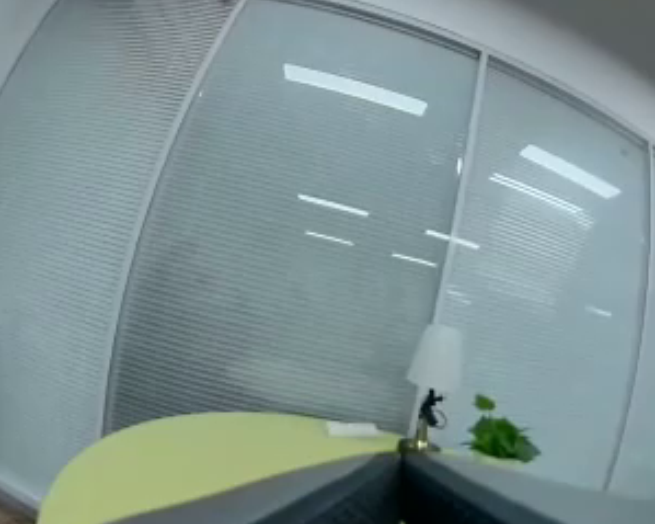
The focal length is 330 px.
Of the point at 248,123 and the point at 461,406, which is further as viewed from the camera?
the point at 248,123

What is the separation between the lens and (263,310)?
1105 mm

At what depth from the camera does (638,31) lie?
4.532 feet

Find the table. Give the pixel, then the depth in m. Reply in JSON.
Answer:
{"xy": [165, 465], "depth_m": 0.534}

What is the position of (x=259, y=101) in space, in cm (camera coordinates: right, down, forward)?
(-26.9, -60.6, 121.6)

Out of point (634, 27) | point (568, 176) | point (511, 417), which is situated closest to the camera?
point (511, 417)

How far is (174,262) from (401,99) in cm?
104.6

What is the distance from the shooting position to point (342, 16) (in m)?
1.297

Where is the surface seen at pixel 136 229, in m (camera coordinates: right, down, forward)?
(-0.674, -0.121, 1.126)

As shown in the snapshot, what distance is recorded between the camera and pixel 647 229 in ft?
3.991

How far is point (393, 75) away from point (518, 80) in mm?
618

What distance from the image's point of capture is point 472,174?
3.935ft

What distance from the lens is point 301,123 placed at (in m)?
1.208

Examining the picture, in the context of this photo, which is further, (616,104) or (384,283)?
(616,104)

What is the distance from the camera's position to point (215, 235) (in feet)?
3.728

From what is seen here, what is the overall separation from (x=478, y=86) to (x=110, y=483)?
1.712 metres

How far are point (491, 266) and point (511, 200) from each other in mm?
298

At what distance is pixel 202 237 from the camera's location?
1134 millimetres
